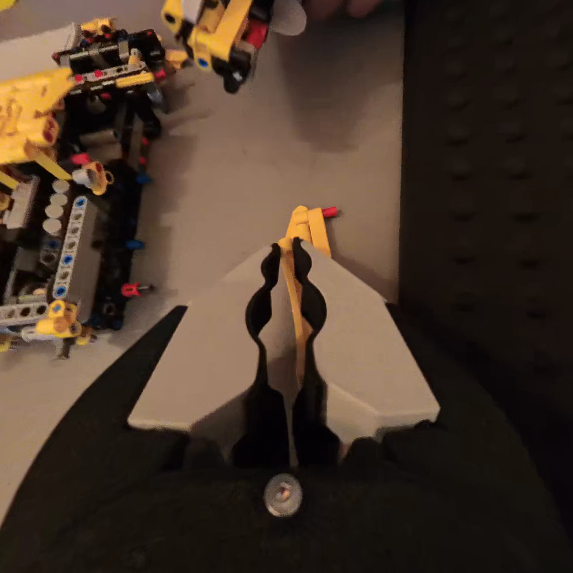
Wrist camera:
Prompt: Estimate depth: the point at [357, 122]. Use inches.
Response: 7.6 inches

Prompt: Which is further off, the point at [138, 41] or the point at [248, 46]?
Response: The point at [138, 41]

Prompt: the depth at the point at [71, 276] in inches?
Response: 5.9 inches

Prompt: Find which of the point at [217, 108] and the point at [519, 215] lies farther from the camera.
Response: The point at [217, 108]

